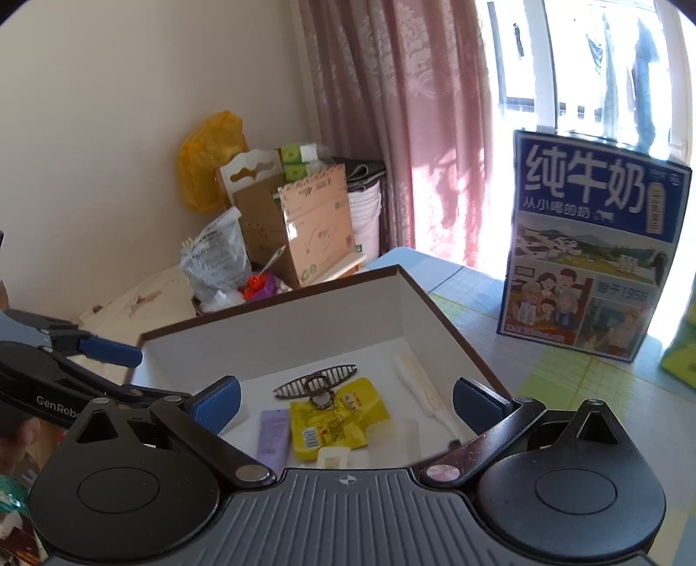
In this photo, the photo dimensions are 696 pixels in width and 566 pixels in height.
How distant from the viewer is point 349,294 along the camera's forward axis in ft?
1.298

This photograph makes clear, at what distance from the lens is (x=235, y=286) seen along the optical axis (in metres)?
1.122

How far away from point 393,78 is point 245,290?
112.0 cm

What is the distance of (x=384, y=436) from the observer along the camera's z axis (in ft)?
1.075

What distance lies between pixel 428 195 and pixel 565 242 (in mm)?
1259

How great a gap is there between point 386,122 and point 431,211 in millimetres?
489

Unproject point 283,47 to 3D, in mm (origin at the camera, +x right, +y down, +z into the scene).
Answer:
(-387, -1530, 1498)

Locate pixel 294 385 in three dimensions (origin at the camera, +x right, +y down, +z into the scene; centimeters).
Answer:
(-6.8, 10.7, 40.6)

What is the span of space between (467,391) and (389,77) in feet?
4.977

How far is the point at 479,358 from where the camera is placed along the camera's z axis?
25.5 centimetres

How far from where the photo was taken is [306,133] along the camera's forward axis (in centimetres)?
183.9

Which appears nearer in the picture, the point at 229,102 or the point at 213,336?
the point at 213,336

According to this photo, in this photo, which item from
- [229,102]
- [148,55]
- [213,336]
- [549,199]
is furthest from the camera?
[229,102]

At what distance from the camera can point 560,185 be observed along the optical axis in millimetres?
278

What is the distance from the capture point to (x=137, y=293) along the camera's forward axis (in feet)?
4.448

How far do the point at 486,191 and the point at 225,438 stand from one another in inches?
53.24

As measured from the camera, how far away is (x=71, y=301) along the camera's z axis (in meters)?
1.191

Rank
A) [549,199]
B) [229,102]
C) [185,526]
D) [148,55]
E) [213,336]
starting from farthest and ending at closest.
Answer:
[229,102]
[148,55]
[213,336]
[549,199]
[185,526]

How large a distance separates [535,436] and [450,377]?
9.86 inches

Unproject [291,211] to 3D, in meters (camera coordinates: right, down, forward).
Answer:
(-0.198, -0.316, 1.109)

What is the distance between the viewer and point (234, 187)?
130.0cm

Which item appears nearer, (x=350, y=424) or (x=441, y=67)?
(x=350, y=424)

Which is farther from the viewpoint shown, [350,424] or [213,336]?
[213,336]
